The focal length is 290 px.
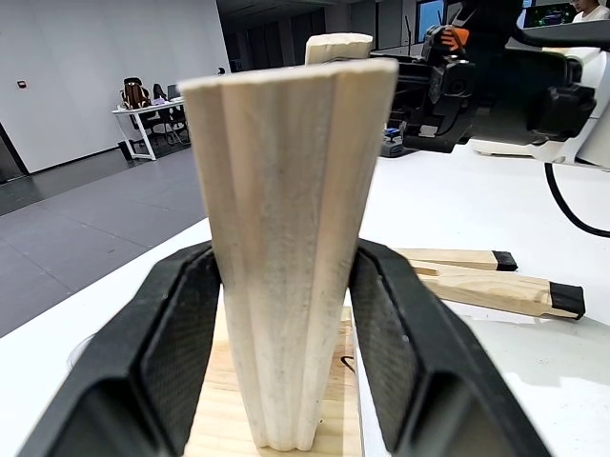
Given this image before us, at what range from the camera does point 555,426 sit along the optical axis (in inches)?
7.31

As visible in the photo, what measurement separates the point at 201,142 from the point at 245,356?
80 mm

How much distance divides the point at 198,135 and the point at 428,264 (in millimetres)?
299

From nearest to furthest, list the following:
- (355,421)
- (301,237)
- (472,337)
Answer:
(472,337)
(301,237)
(355,421)

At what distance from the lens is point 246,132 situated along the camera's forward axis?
0.063 metres

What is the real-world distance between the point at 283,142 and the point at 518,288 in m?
0.284

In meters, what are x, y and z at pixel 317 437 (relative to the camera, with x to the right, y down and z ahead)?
(0.010, 0.116, 0.168)

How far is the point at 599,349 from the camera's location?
8.82 inches

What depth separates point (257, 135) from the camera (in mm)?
63

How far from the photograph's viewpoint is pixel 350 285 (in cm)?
9.5

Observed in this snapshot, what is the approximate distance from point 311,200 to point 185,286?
0.037 m

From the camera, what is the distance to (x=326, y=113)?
0.203 ft

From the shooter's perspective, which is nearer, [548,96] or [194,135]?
[194,135]

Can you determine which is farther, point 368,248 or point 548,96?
point 548,96

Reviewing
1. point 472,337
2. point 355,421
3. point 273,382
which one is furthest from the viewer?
point 355,421

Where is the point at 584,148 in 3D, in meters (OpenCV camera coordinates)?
(0.152, -0.048, 0.153)

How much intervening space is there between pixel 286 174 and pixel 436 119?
12.0 cm

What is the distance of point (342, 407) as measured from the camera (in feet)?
0.595

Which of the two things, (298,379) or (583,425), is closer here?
(298,379)

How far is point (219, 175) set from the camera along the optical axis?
6.9cm

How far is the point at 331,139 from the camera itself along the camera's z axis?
65mm

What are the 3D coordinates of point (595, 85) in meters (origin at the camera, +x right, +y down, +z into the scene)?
(0.139, -0.072, 0.133)
